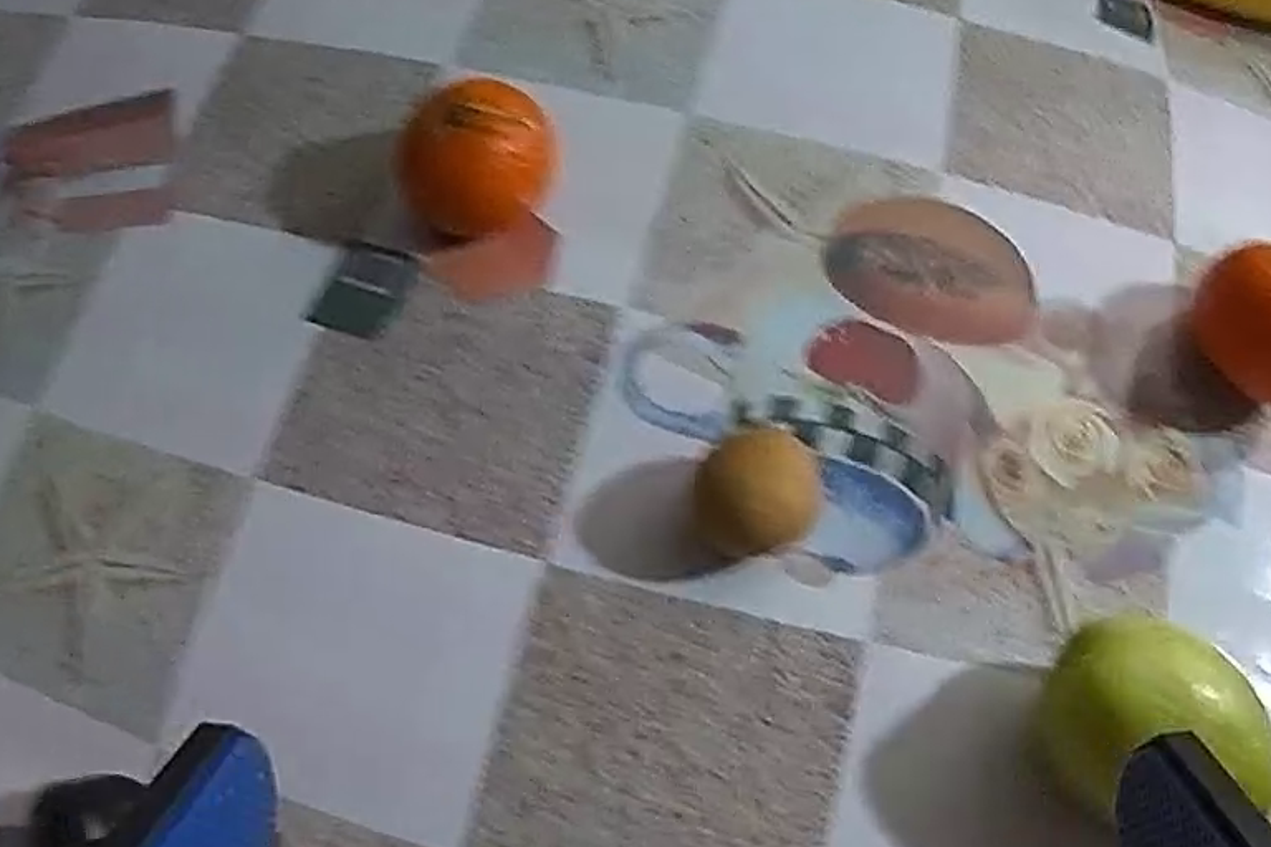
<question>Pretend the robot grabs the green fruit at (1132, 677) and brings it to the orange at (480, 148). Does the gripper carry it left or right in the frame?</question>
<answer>left</answer>
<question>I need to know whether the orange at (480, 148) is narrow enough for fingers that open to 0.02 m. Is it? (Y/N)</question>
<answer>N</answer>
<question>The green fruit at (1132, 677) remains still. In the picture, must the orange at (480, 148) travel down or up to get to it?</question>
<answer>down</answer>
